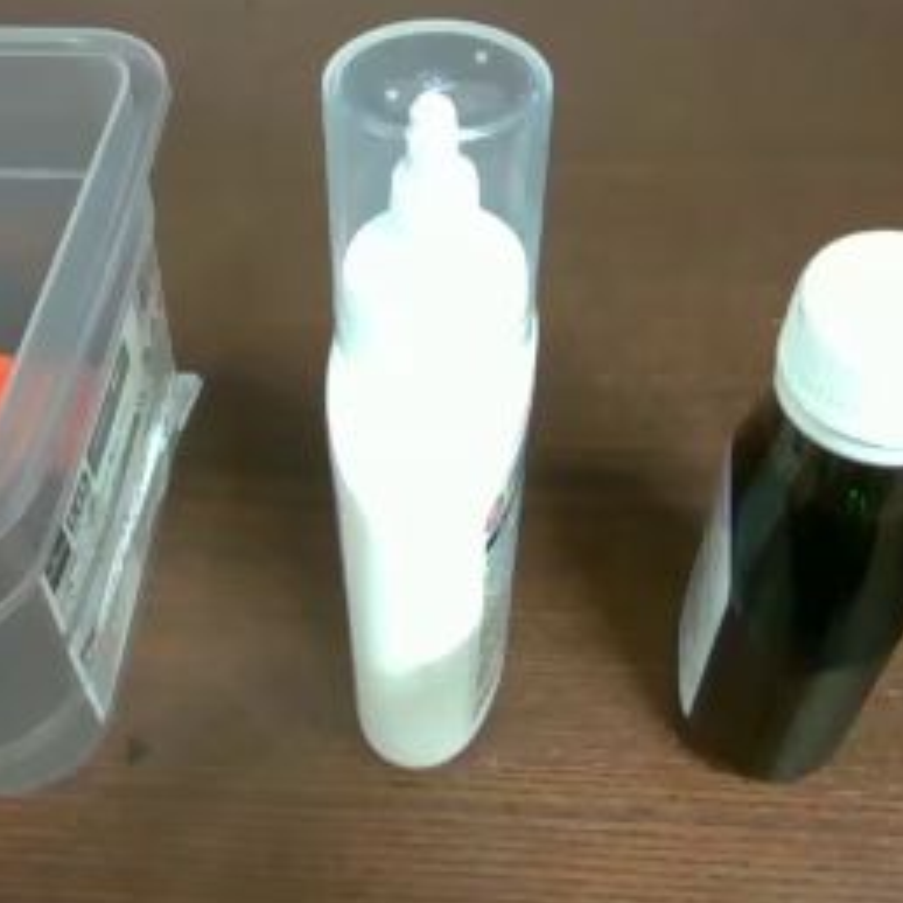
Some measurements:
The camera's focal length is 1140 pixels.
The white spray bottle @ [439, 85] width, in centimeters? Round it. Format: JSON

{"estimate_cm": 3}

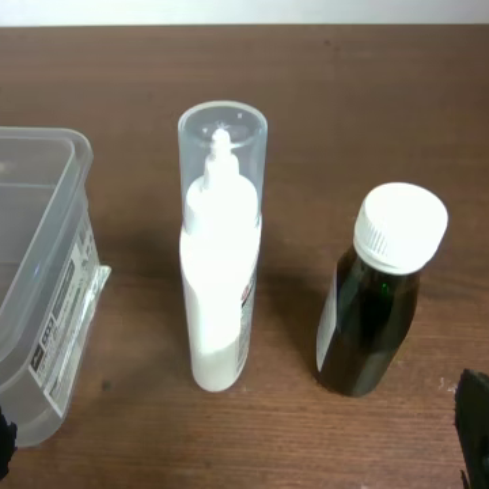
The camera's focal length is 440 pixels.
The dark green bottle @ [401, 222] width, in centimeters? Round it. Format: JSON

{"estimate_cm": 3}

